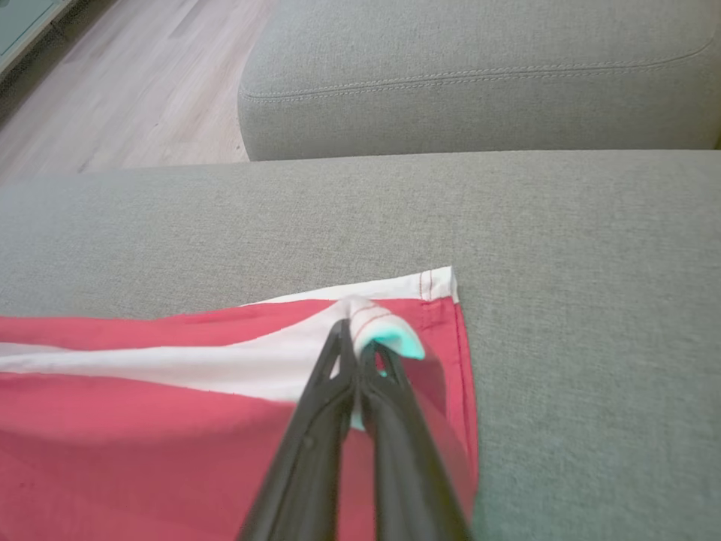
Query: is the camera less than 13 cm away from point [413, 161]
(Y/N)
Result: N
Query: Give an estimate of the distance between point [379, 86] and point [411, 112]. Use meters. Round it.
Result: Somewhere around 0.04 m.
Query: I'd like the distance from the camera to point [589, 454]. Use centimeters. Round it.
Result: Around 16 cm.
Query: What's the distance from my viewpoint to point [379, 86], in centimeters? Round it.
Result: It's about 42 cm away.
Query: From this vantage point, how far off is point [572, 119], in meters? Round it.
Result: It's 0.37 m away.
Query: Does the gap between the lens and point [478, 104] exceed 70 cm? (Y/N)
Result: N
